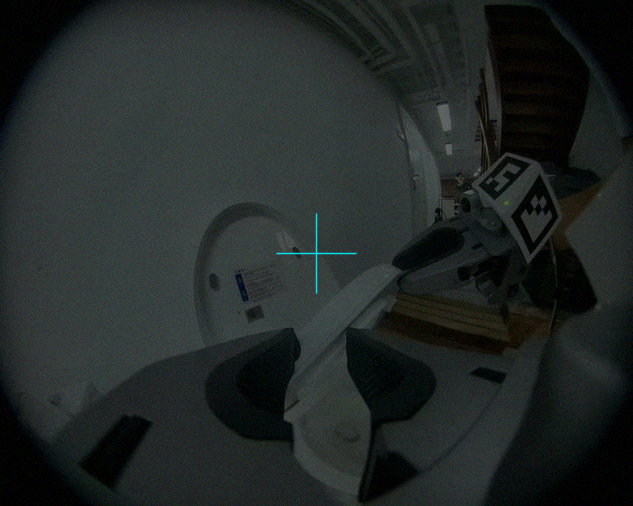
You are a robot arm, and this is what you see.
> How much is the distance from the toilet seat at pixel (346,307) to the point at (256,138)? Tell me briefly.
My estimate is 620 millimetres.
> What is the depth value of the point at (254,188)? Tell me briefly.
464 millimetres from the camera.
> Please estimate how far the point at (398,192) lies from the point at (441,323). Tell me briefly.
Roughly 1241 millimetres in a straight line.
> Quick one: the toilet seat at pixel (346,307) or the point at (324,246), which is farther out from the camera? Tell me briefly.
The point at (324,246) is farther.
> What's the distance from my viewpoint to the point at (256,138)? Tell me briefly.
439 millimetres or so.
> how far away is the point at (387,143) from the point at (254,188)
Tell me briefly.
That's roughly 1385 millimetres.
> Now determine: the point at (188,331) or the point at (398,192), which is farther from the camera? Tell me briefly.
That's the point at (398,192).
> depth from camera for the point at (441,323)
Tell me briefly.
760 millimetres.
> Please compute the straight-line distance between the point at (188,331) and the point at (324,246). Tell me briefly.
Looks like 636 millimetres.
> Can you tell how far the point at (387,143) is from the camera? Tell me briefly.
It's about 1155 millimetres away.
